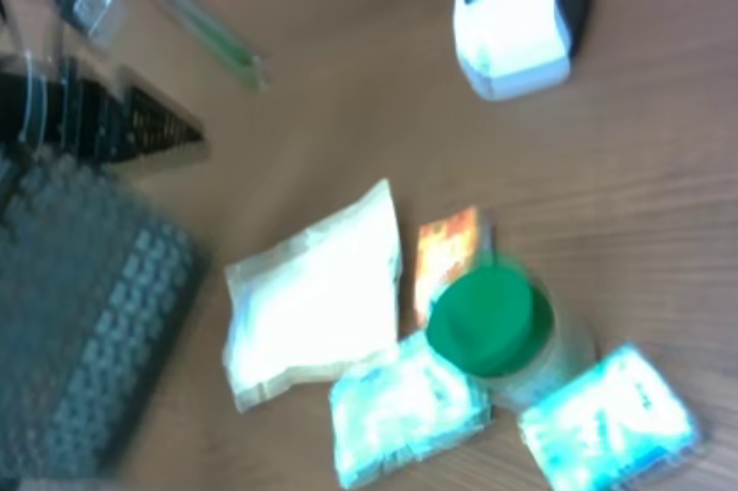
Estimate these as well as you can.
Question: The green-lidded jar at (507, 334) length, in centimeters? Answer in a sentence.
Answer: It's about 8.2 cm long.

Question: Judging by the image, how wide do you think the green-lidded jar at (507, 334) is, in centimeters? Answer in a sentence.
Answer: It's about 5.6 cm across.

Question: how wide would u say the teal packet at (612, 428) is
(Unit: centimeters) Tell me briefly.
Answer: About 7.6 cm, judging by the image.

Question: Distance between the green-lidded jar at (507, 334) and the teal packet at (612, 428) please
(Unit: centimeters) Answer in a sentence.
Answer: My estimate is 7.2 cm.

